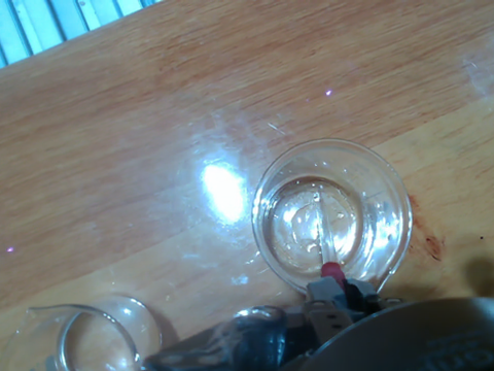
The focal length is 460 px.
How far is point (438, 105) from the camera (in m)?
0.343
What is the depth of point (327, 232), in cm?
33.1
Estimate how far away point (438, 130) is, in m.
0.341
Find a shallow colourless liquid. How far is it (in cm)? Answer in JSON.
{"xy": [312, 222], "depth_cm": 33.1}
